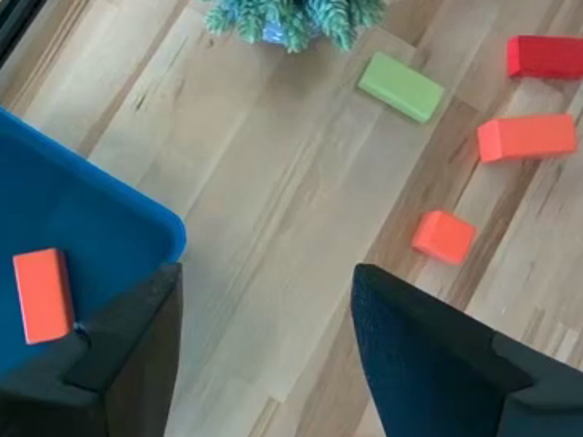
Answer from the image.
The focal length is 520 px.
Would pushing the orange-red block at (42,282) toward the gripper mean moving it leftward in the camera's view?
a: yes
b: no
b
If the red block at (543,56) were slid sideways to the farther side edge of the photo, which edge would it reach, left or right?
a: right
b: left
b
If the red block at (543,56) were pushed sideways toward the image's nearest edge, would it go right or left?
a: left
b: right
b
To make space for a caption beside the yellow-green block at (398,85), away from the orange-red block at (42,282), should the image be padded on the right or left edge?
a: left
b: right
b
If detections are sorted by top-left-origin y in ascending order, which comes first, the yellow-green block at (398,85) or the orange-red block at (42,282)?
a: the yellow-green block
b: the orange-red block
a
